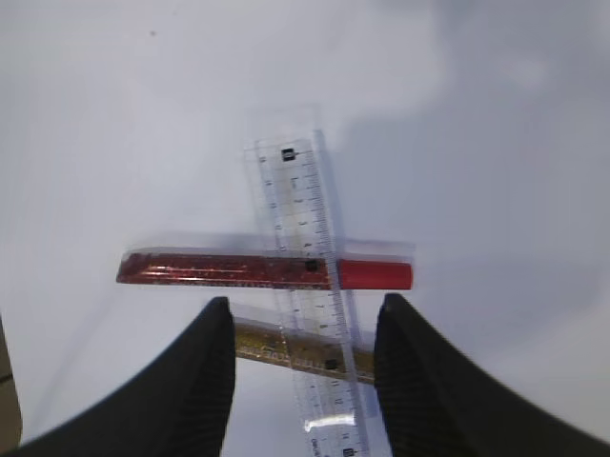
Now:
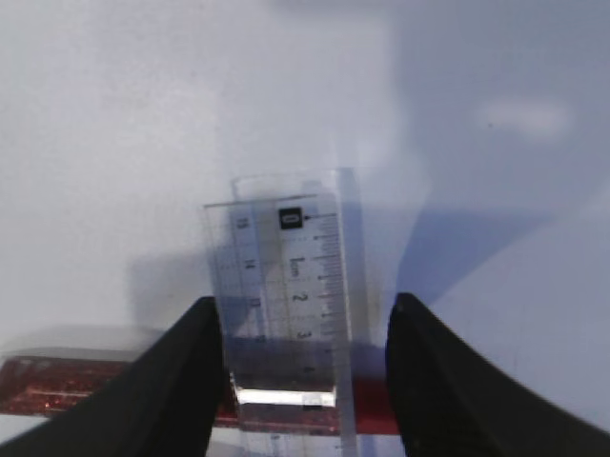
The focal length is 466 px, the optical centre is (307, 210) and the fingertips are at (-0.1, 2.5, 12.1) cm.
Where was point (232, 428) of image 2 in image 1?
[267, 287]
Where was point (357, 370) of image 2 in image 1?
[338, 253]
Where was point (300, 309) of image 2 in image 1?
[299, 207]
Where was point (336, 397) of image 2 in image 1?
[328, 272]
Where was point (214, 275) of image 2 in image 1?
[251, 191]
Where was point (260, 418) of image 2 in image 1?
[284, 278]
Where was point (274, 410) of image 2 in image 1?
[292, 272]
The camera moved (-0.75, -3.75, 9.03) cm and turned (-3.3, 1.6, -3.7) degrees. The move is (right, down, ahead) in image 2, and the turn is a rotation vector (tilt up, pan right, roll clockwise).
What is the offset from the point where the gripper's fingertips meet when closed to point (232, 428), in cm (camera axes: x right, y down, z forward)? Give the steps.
Same point in image 1: (267, 287)
Lens distortion: small
Corrected for the turn = (267, 287) rotated by (3.3, -1.6, 3.7) degrees = (250, 257)
Parallax in y = 257 - 428 = -171 px
Pixels from centre = 257 - 210 = 47 px
Depth = (focal length * move down - pixels from centre * move ahead) / parallax = (466 * (-3.75) - 47 * 9.03) / (-171) = (-1747.5 - 424.41) / (-171) = -2171.91 / (-171) = 12.7 cm
Right of the camera = (x - centre x) * depth / focal length = (232 - 307) * 12.7 / 466 = -2.0 cm
Down from the camera = (y - centre y) * depth / focal length = (428 - 210) * 12.7 / 466 = 5.9 cm
From the fingertips = (right, down, depth) - fingertips = (-2.0, 5.9, 12.7) - (-0.1, 2.5, 12.1) = (-1.9, 3.4, 0.6) cm
Is that point where the fingertips would close? no
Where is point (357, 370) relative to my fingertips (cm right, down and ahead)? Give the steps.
Same point in image 1: (338, 253)
Lens distortion: small
Corrected for the turn = (338, 253) rotated by (3.3, -1.6, 3.7) degrees = (323, 228)
Parallax in y = 228 - 370 = -142 px
Pixels from centre = 228 - 210 = 18 px
Depth = (focal length * move down - pixels from centre * move ahead) / parallax = (466 * (-3.75) - 18 * 9.03) / (-142) = (-1747.5 - 162.54) / (-142) = -1910.04 / (-142) = 13.5 cm
Right of the camera = (x - centre x) * depth / focal length = (357 - 307) * 13.5 / 466 = 1.4 cm
Down from the camera = (y - centre y) * depth / focal length = (370 - 210) * 13.5 / 466 = 4.6 cm
From the fingertips = (right, down, depth) - fingertips = (1.4, 4.6, 13.5) - (-0.1, 2.5, 12.1) = (1.5, 2.1, 1.4) cm
Is that point where the fingertips would close? no
